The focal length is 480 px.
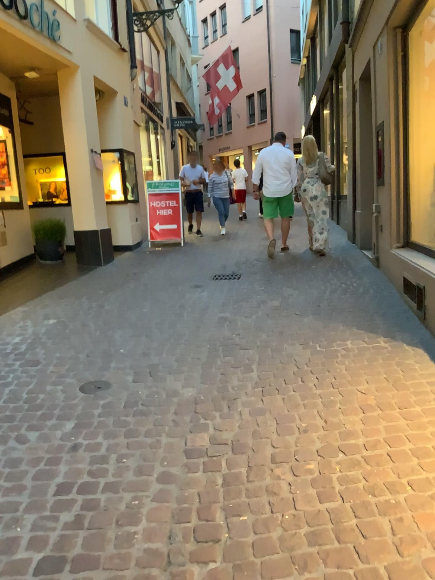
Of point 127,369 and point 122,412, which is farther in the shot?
point 127,369

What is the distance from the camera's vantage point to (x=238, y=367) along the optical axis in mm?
3277

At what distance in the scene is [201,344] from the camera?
376 cm

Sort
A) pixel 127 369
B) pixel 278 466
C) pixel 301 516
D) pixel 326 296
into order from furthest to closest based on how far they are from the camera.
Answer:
pixel 326 296, pixel 127 369, pixel 278 466, pixel 301 516

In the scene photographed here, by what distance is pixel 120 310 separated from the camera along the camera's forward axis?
15.6 ft

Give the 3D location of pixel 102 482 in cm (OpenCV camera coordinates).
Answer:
(-50, 87, 211)

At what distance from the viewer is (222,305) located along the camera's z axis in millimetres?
4754

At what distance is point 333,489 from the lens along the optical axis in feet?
6.35

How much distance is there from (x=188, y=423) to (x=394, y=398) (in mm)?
1110

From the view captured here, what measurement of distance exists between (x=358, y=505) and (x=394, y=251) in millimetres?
3403

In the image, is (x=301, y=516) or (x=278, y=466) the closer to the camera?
(x=301, y=516)

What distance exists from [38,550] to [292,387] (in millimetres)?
1619

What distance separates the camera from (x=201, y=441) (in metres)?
2.39

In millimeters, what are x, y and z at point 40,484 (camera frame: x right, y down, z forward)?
(-763, 874, 2102)

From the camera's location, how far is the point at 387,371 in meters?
2.92

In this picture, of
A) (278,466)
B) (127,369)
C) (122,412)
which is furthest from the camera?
(127,369)

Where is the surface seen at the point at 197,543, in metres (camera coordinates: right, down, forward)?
(-0.07, 0.94, 1.74)

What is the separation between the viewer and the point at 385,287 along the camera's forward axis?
4785 mm

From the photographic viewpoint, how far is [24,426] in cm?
261

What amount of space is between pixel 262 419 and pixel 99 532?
103cm

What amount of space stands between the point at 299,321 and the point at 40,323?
234cm

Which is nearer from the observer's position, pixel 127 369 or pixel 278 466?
pixel 278 466

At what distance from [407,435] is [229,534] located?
3.25 ft
